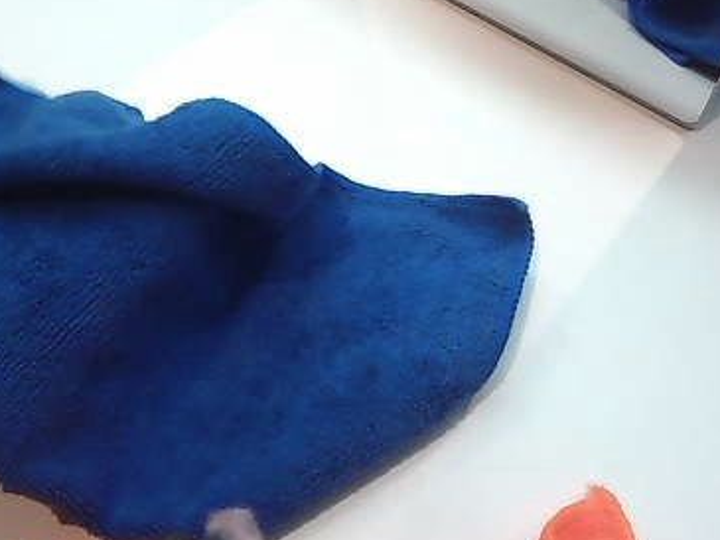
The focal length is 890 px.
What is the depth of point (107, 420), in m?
0.282
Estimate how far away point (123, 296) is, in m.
0.277
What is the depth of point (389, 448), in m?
0.282
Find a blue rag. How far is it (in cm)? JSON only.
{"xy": [164, 320], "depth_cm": 29.1}
